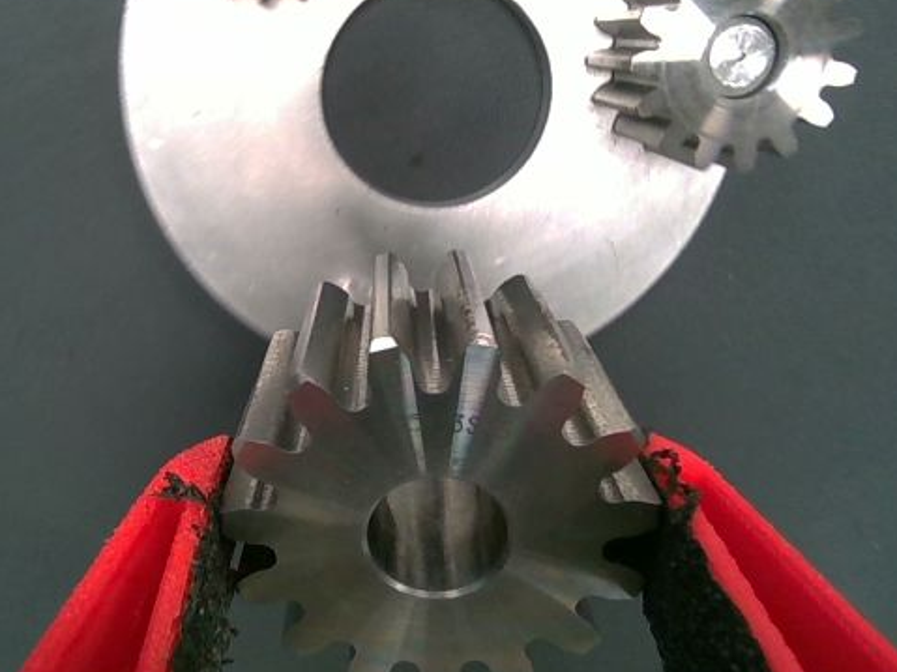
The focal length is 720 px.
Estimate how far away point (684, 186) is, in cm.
15.9
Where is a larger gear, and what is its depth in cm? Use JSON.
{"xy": [510, 429], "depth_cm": 7.5}
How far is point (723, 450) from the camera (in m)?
0.186
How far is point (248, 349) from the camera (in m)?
0.178
